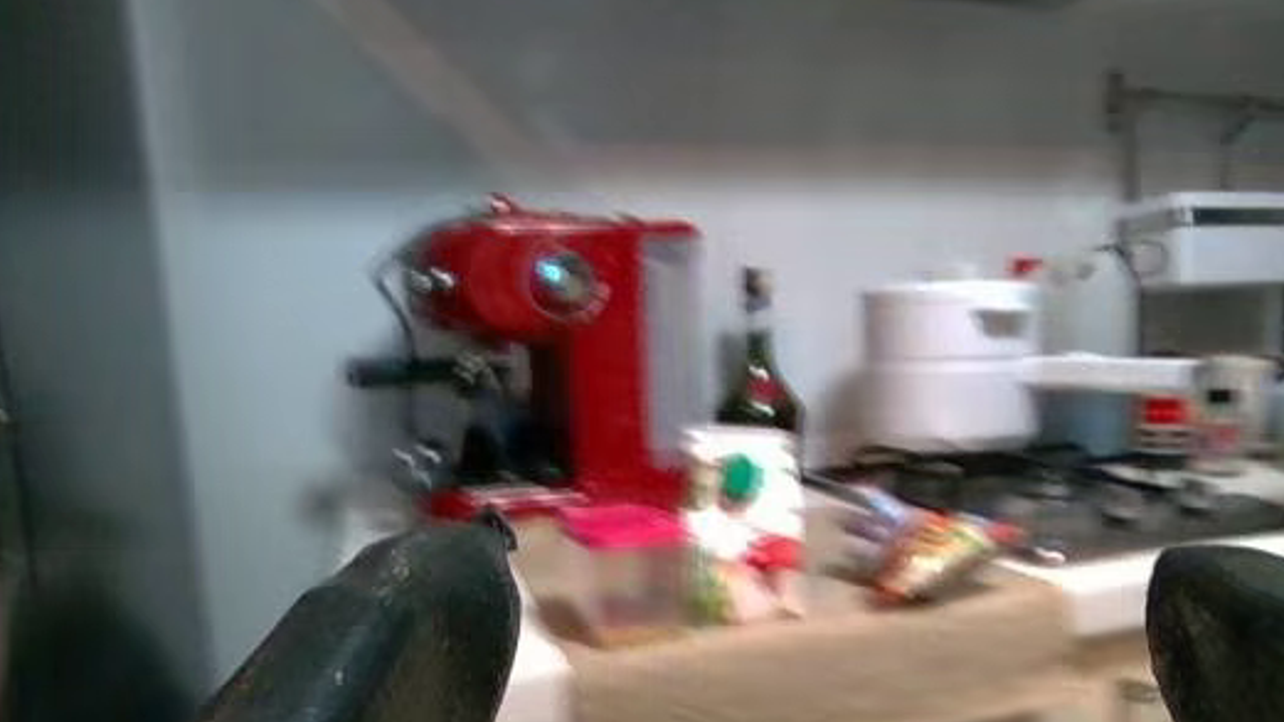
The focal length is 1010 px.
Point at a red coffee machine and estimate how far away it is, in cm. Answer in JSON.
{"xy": [575, 314], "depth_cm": 84.6}
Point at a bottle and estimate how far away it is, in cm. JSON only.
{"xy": [760, 400], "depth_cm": 102.9}
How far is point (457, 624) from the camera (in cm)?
8.2
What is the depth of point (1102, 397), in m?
1.072
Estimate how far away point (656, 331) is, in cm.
88.2
